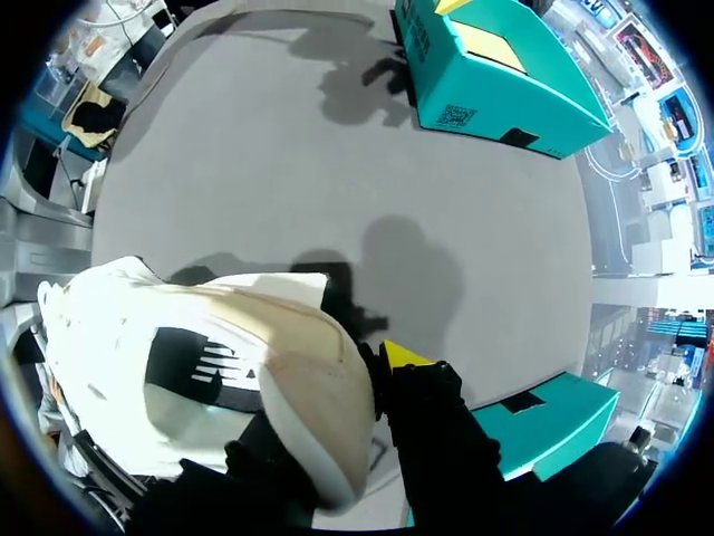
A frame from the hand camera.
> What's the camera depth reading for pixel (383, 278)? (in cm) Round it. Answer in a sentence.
The distance between the lens and pixel (383, 278) is 26 cm.
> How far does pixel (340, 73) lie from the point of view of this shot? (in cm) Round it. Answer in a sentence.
As far as I can tell, pixel (340, 73) is 28 cm from the camera.
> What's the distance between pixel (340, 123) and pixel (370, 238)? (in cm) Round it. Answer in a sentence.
Going straight from pixel (340, 123) to pixel (370, 238) covers 16 cm.
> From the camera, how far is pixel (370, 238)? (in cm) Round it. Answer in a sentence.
The estimated depth of pixel (370, 238) from the camera is 27 cm.
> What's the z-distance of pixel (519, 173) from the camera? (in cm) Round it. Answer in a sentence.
The distance from the camera to pixel (519, 173) is 29 cm.
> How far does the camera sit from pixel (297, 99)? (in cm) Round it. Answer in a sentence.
Along the camera's viewing axis, pixel (297, 99) is 27 cm out.
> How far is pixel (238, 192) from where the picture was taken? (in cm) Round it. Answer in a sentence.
The z-distance from the camera to pixel (238, 192) is 26 cm.
